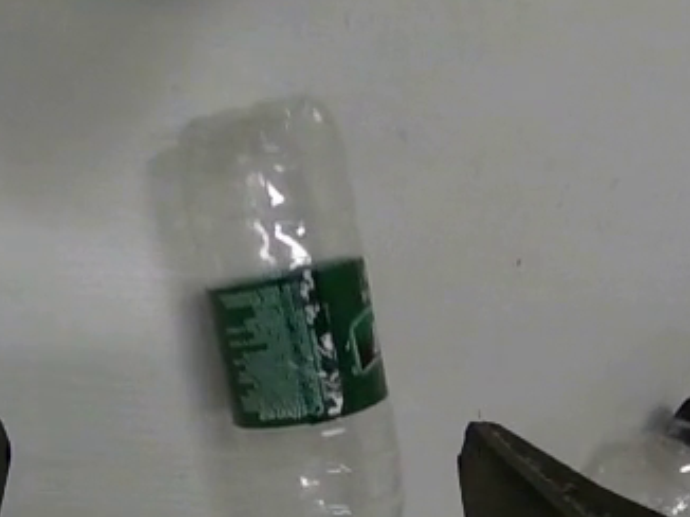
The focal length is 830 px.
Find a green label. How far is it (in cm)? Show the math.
Position in the image: (297, 403)
Opposite edges: (223, 363), (373, 331)
Size in pixels = √((373 - 223)² + (363 - 331)²) = 153 px
Physical size ≈ 5.6 cm
Distance = focal length × physical size / size in pixels = 830 × 5.6 / 153 = 30.4 cm
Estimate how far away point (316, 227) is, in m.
0.305
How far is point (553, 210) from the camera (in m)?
0.391
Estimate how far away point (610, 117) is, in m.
0.397
